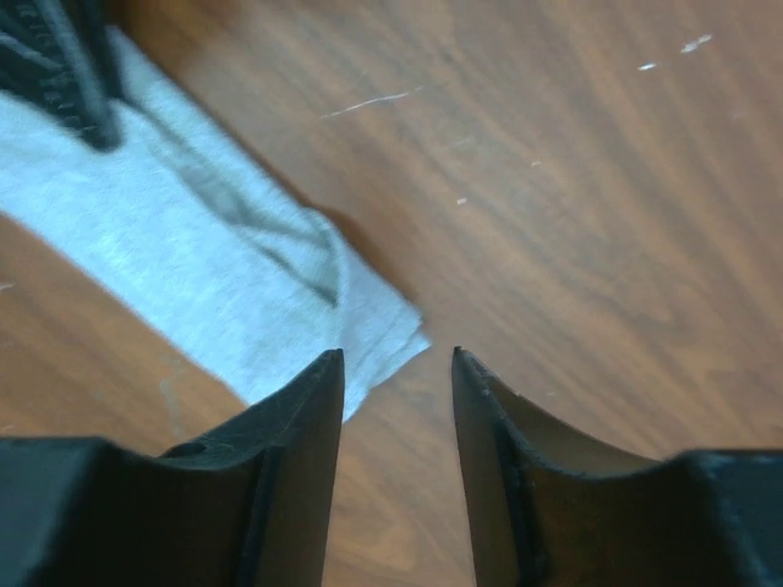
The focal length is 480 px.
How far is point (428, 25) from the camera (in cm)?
19.9
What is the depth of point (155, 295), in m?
0.204
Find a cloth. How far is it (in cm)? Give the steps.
Pixel: (246, 278)
Edges: (132, 310), (259, 169)
Apparent span = sqrt((259 - 132)^2 + (310 - 169)^2) = 190 px
Physical span ≈ 8.2 cm
Distance = focal length * physical span / apparent span = 480 * 8.2 / 190 = 20.7 cm
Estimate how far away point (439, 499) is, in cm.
27.2
